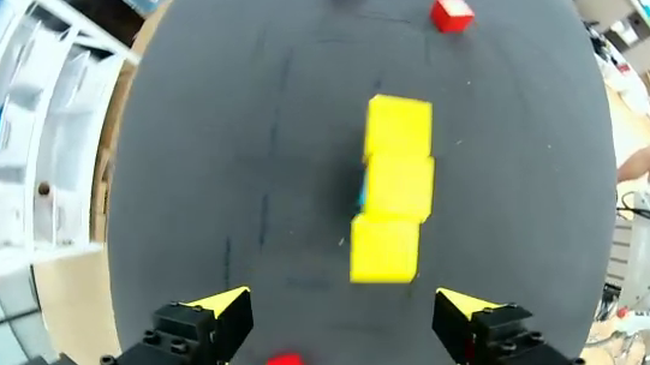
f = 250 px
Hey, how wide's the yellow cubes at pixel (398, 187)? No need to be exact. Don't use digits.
Three centimetres.

